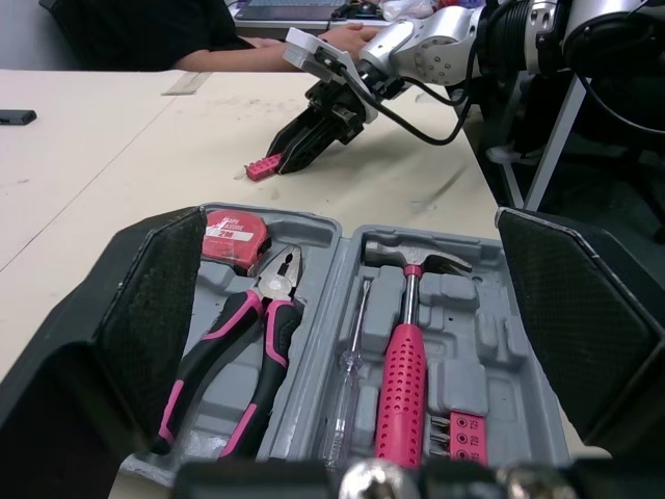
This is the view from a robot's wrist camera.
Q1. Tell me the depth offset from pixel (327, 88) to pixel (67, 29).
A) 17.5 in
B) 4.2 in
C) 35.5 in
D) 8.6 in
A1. A)

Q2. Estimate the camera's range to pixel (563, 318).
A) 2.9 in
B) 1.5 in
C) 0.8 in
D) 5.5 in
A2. A)

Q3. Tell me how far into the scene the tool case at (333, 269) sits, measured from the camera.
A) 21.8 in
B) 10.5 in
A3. B)

